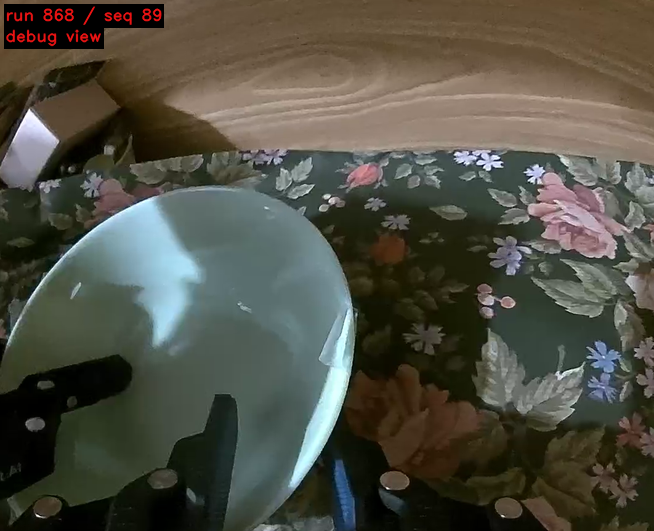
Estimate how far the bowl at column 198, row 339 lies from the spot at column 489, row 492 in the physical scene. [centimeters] Around 12.9 cm.
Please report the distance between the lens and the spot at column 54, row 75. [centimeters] The spot at column 54, row 75 sits about 16.9 cm away.
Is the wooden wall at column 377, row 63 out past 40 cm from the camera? no
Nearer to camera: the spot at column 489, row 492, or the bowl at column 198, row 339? The closer one is the spot at column 489, row 492.
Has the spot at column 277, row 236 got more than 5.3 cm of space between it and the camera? yes
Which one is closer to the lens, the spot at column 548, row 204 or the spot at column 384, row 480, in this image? The spot at column 384, row 480, I think.
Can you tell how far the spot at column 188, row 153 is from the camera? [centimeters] Roughly 26.3 cm.
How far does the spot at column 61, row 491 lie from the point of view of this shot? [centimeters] Looks like 9.7 cm.
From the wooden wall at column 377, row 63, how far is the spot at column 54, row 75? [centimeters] 19.4 cm
